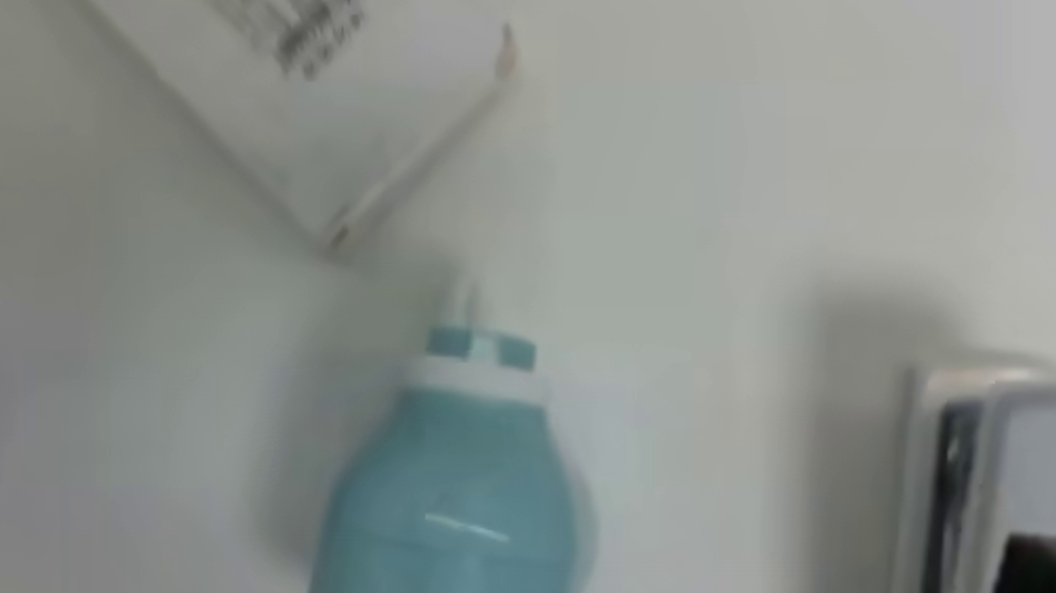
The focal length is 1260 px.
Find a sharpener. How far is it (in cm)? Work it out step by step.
Location: (447, 570)
Edges: (338, 487), (576, 535)
Size in pixels = sqrt((576 - 338)^2 + (535 - 487)^2) = 243 px
True size ≈ 5.6 cm
Depth = focal length * true size / size in pixels = 1260 * 5.6 / 243 = 29.0 cm
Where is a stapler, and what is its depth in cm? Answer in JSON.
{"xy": [971, 591], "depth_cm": 27.2}
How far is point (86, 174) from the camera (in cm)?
38.7
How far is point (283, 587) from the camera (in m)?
0.365
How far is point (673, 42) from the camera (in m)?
0.368
